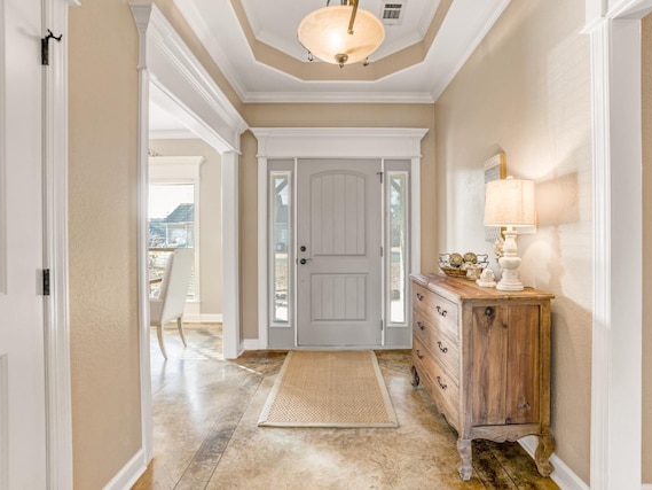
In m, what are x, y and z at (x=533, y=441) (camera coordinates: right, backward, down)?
(1.17, -2.09, 1.10)

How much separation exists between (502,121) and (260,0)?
1973 mm

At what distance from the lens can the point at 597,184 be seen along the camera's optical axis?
1570 mm

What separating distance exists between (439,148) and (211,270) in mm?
3470

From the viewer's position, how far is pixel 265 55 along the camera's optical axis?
339cm

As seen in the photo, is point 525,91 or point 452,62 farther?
point 452,62

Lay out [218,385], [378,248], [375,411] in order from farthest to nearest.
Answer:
1. [378,248]
2. [218,385]
3. [375,411]

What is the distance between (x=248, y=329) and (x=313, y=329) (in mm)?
706

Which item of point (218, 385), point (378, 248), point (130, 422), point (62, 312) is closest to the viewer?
point (62, 312)

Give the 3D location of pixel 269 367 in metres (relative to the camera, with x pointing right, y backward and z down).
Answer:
(-0.52, -3.56, 1.15)

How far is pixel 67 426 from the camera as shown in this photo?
149 centimetres

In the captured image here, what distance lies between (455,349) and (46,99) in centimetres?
209

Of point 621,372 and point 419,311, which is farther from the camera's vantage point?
point 419,311

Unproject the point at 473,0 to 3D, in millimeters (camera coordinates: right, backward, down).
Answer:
(969, -2440, -1596)

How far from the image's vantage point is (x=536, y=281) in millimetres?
2074

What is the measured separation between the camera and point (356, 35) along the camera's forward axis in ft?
5.74

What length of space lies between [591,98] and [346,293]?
287 centimetres

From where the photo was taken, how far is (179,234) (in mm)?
5506

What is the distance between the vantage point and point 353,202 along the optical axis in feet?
13.3

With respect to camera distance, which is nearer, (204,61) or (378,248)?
(204,61)

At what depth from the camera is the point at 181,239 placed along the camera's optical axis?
551 cm

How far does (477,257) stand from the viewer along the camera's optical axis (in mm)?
2792

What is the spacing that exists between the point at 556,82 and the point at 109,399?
8.70ft
